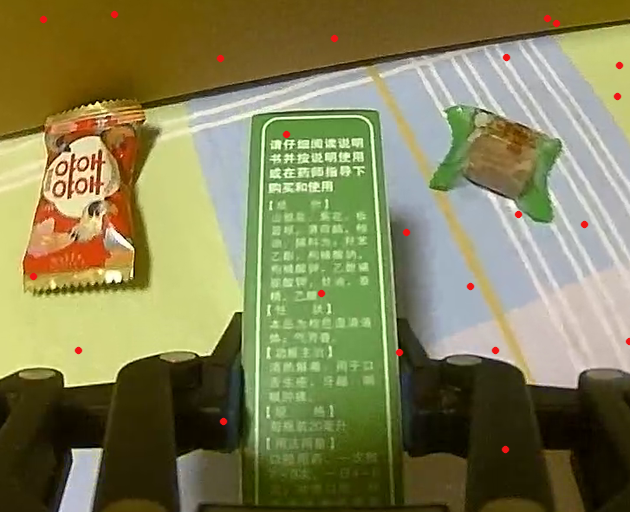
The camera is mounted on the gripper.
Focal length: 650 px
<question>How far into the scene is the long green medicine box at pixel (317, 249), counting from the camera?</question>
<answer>13.0 cm</answer>
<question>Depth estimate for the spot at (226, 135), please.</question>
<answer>22.7 cm</answer>
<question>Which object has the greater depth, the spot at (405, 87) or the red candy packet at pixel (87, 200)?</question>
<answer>the spot at (405, 87)</answer>
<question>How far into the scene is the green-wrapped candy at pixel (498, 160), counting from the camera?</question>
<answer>20.1 cm</answer>
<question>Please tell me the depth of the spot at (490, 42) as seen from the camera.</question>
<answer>23.7 cm</answer>
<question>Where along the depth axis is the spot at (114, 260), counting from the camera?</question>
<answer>19.6 cm</answer>
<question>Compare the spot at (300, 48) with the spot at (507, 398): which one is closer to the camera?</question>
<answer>the spot at (507, 398)</answer>
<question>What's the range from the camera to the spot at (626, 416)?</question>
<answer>8.2 cm</answer>
